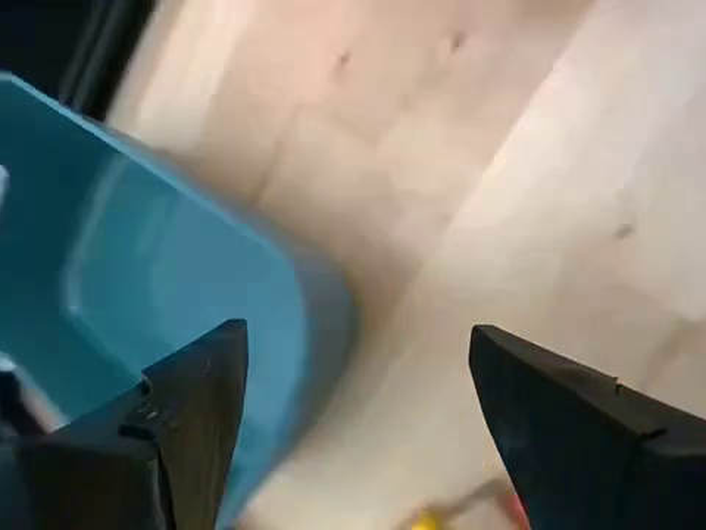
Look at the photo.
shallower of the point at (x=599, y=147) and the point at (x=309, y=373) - The point at (x=309, y=373)
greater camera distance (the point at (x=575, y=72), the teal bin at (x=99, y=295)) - The teal bin at (x=99, y=295)
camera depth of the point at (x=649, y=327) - 185 millimetres
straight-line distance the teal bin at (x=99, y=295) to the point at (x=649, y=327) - 282 millimetres
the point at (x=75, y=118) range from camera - 184 millimetres
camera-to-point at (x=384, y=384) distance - 220 millimetres
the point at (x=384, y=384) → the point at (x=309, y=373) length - 67 millimetres
